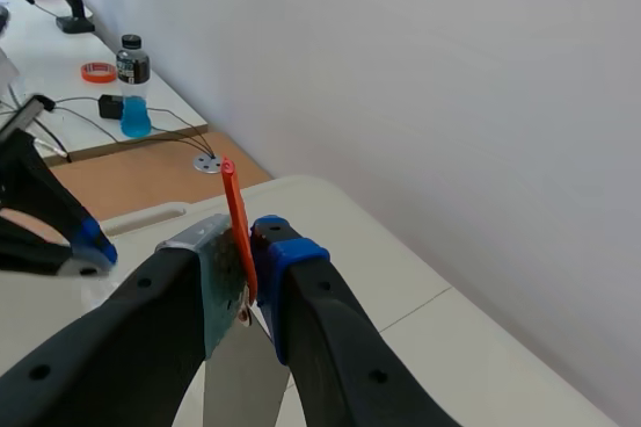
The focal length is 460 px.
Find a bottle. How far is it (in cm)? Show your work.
Location: (135, 67)
Edge pixels: (130, 34), (138, 136)
Apparent span = sqrt((138 - 130)^2 + (136 - 34)^2) = 102 px
True span: about 22.5 cm
Distance from the camera = focal length * true span / apparent span = 460 * 22.5 / 102 = 101.5 cm
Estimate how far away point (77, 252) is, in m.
0.260
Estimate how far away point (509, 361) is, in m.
0.485
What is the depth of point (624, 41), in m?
0.470
